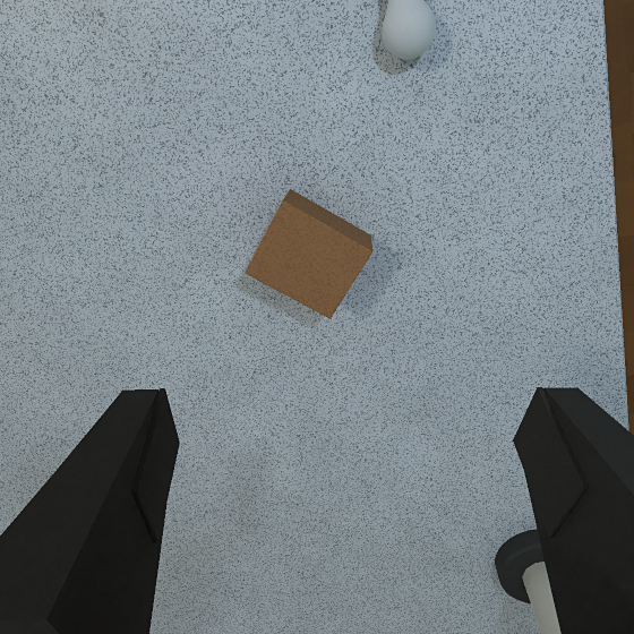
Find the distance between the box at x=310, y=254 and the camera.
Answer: 14 inches or so.
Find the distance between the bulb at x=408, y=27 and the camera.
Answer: 12 inches or so.
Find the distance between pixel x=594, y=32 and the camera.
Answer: 13 inches or so.
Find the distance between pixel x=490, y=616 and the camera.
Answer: 22 inches or so.
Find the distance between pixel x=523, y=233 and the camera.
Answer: 15 inches or so.
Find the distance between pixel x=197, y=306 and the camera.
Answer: 17 inches or so.
